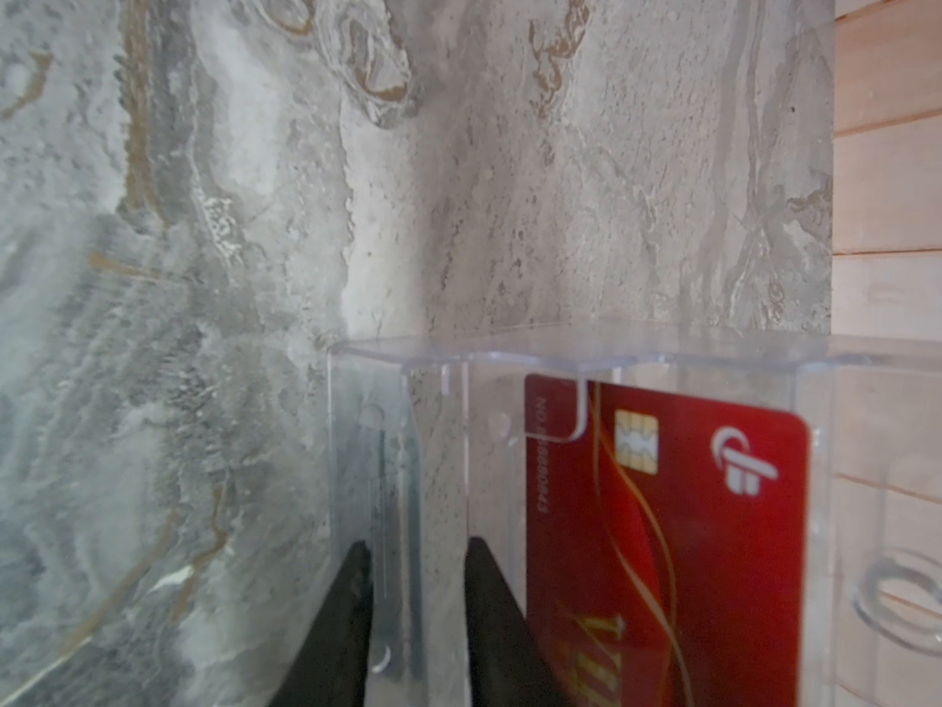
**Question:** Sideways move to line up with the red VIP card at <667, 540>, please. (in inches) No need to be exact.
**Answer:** 2 to the right

